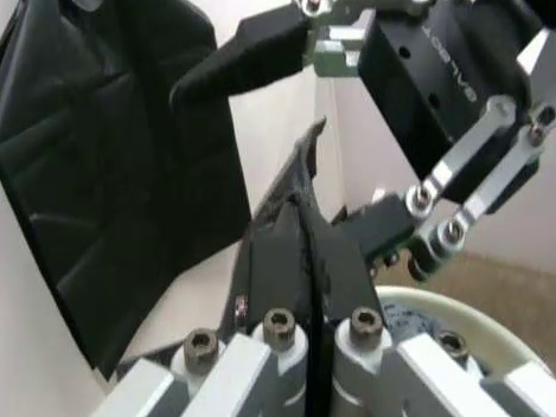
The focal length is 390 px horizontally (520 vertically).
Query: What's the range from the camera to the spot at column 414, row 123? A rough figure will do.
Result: It's roughly 7 inches from the lens.
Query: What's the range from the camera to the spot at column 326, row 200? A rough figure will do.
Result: It's roughly 35 inches from the lens.
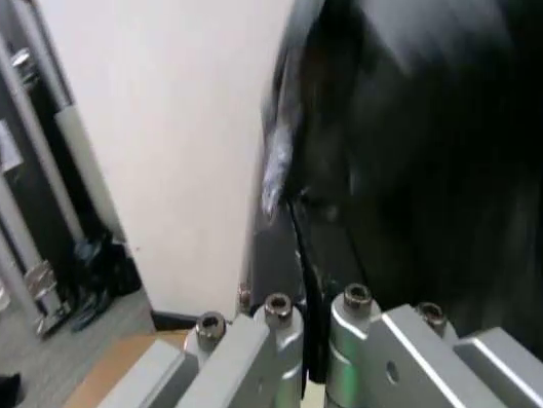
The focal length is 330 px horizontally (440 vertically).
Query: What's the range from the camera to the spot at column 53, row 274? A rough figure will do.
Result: It's roughly 42 inches from the lens.
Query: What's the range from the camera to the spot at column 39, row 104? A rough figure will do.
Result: It's roughly 44 inches from the lens.
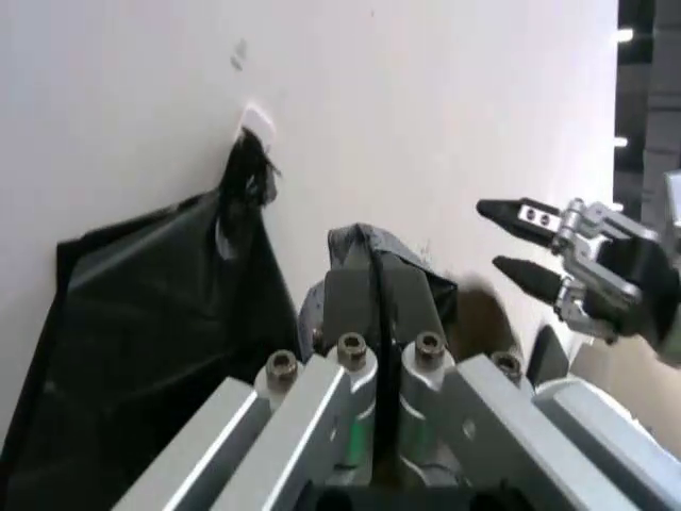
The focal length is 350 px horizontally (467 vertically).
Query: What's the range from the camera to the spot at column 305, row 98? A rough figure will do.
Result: It's roughly 19 inches from the lens.
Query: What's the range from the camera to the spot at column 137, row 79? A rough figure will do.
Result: It's roughly 13 inches from the lens.
